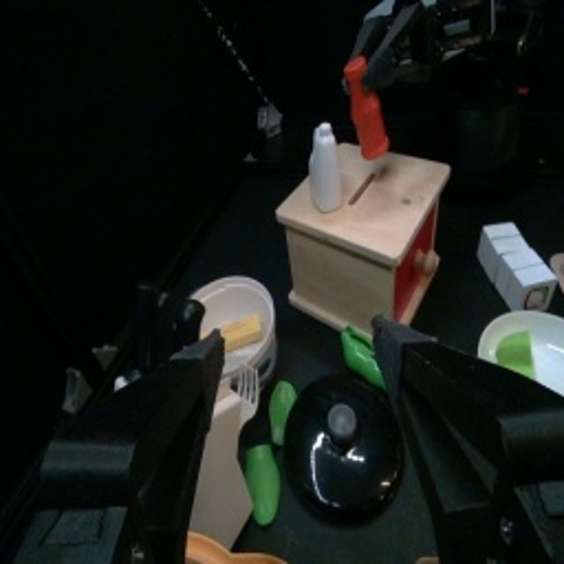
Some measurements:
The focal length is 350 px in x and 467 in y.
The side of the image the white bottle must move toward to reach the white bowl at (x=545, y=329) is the right.
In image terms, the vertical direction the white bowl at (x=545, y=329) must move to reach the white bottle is up.
